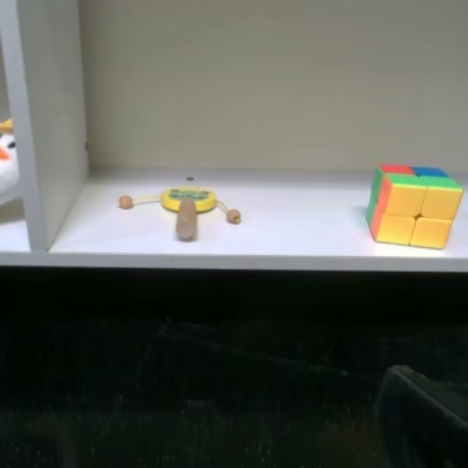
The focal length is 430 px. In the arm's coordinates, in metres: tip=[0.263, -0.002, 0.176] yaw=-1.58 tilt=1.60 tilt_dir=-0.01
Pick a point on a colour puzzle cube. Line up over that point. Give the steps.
Colour puzzle cube: pixel (416, 194)
Where the gripper would land: below the image
Error right in the image ≈ 0.169 m
Error up in the image ≈ 0.218 m
Image right, in the arm's axes = (cos(yaw), sin(yaw)) = (cos(-1.58), sin(-1.58)) = (-0.009, -1.000)
Image up, in the arm's axes = (-sin(yaw), cos(yaw)) = (1.000, -0.009)
Move = error right × image right + error up × image up = 0.169 × (-0.009, -1.000) + 0.218 × (1.000, -0.009) = (0.216, -0.171) m
Target = tip + move = (0.263, -0.002) + (0.216, -0.171) = (0.479, -0.173) m
Length of the move = √(0.216² + (-0.171)²) = 0.275 m
Already lined up (within 0.02 m)? 0.275 ≥ 0.02, so no
